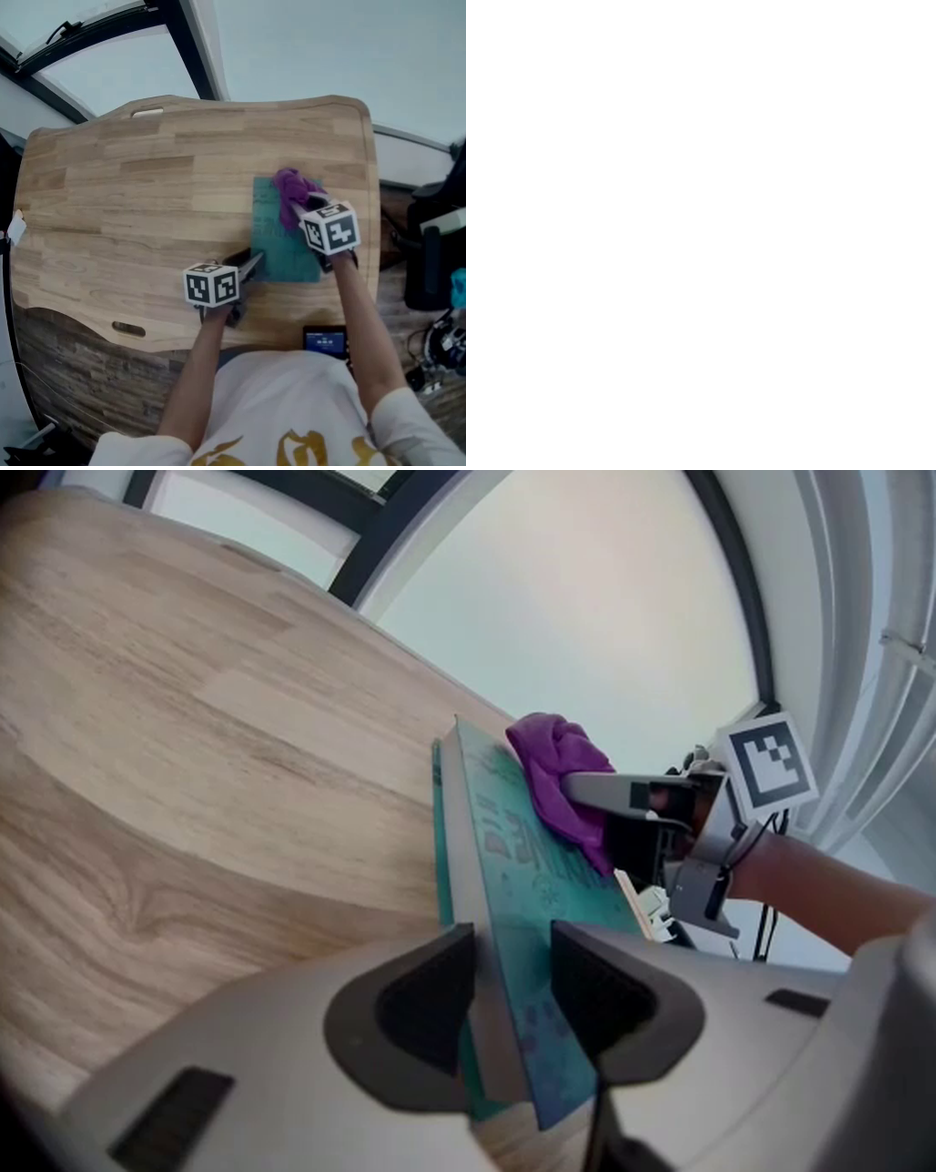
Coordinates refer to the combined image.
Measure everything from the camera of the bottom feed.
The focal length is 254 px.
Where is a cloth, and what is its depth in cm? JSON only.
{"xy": [549, 769], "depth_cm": 20.7}
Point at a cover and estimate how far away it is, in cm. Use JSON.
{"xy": [502, 860], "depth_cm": 13.6}
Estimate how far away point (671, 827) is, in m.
0.169
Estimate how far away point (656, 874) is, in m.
0.200
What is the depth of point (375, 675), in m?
0.227
